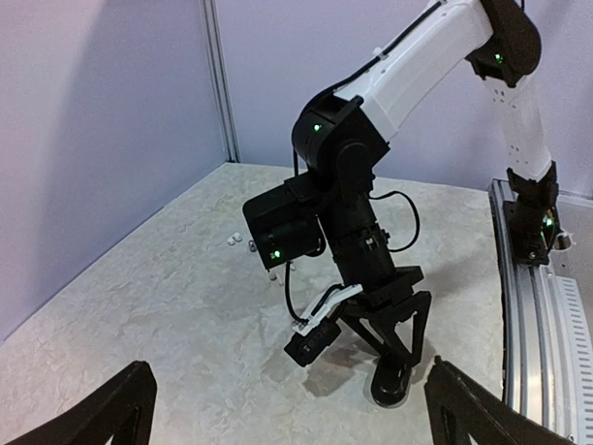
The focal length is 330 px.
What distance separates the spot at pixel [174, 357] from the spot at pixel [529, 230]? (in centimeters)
about 59.8 cm
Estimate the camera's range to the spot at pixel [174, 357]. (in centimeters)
about 38.3 cm
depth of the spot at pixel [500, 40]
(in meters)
about 0.264 m
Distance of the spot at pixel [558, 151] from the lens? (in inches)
about 22.8 in
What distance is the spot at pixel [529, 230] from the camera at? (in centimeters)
about 48.4 cm
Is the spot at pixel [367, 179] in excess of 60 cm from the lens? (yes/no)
no
